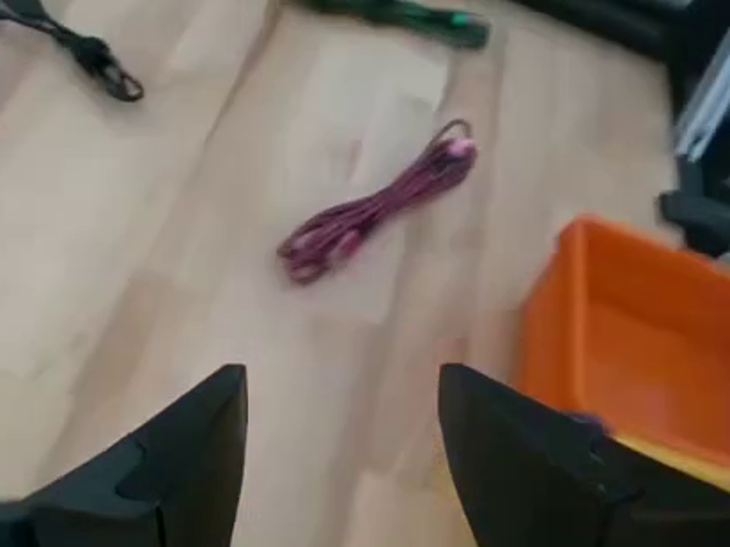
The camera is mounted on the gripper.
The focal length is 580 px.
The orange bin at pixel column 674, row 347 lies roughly 12.4 inches from the fingertips.
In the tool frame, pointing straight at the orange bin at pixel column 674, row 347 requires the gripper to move down.
